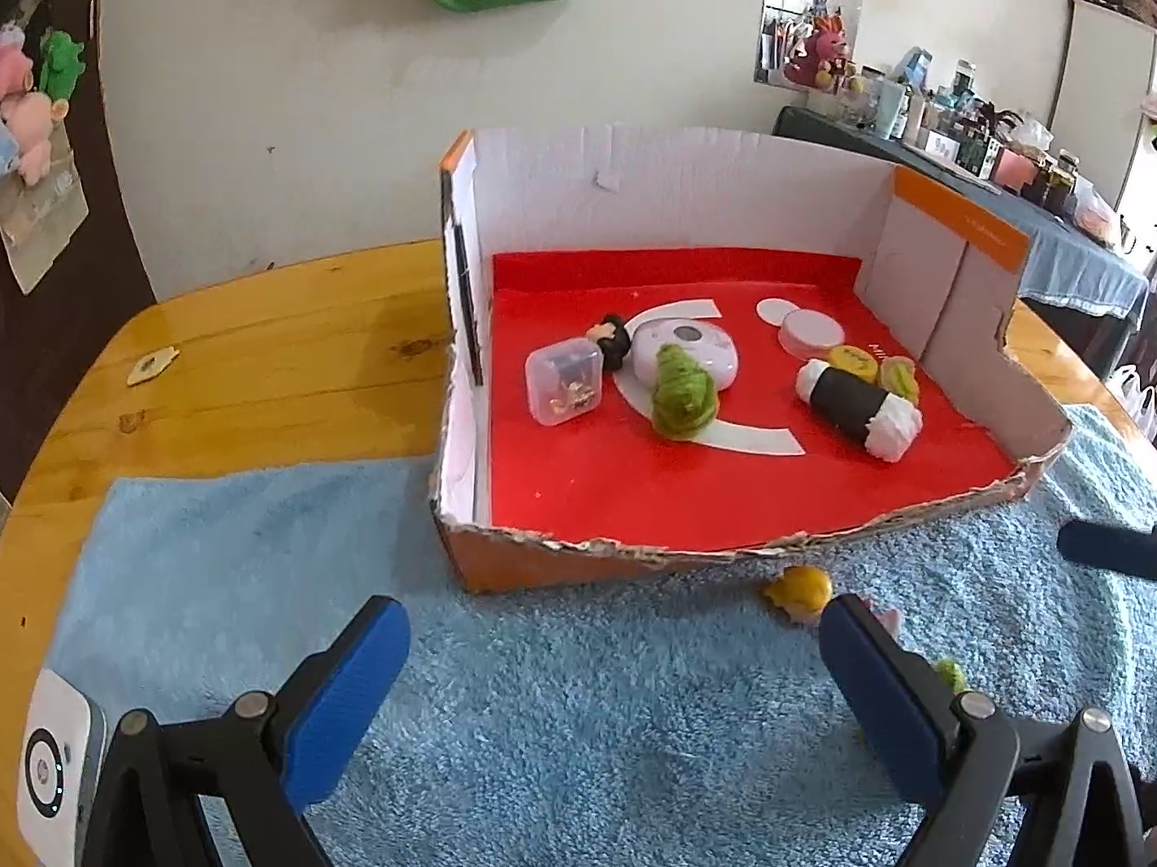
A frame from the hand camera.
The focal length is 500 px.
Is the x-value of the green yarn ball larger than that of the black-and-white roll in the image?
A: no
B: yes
A
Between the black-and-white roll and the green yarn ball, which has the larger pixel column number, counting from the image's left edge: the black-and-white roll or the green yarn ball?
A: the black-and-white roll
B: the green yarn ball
A
